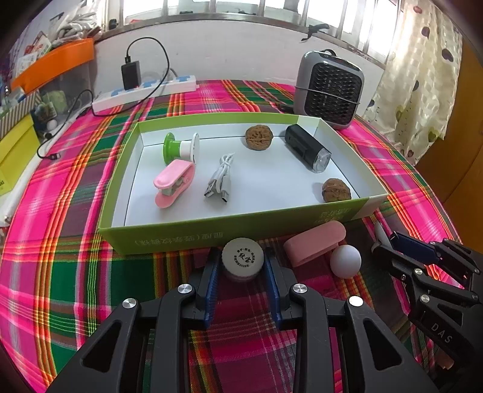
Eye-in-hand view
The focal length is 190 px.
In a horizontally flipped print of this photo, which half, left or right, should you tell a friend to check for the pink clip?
Left

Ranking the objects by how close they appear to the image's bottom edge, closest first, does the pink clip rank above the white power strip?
Yes

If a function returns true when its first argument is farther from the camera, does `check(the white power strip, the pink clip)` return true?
Yes

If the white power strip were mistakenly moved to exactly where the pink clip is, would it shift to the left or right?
Right

